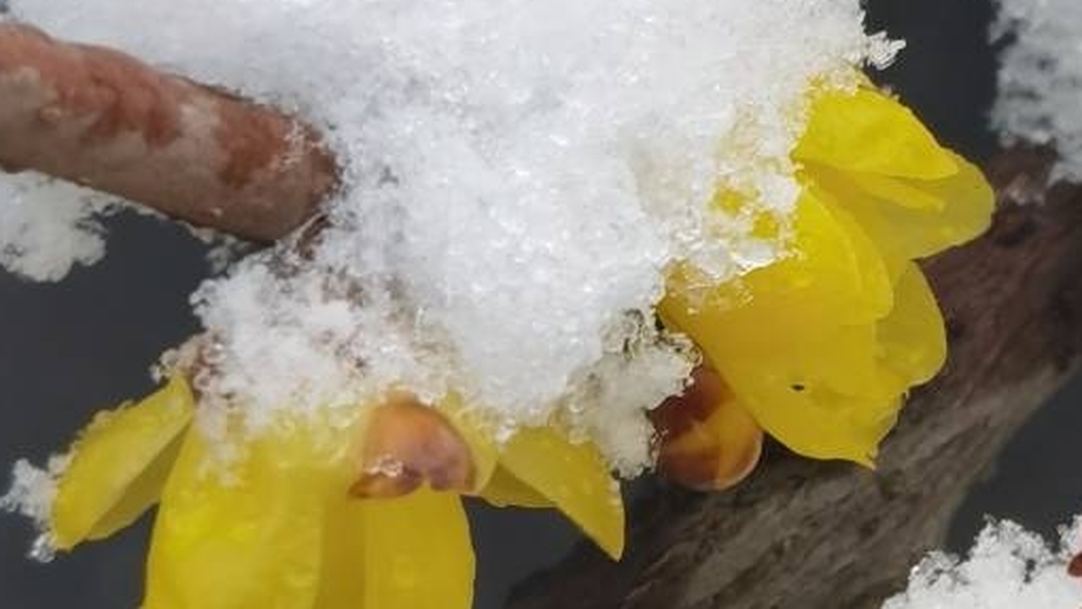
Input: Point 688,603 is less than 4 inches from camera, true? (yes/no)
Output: No
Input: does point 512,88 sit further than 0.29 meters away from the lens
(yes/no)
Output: No
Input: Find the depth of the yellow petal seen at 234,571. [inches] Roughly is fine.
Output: I'd say 6 inches.
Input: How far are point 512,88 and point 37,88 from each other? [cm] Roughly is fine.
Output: Estimated: 2 centimeters.
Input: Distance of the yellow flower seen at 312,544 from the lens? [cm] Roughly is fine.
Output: Maybe 15 centimeters.
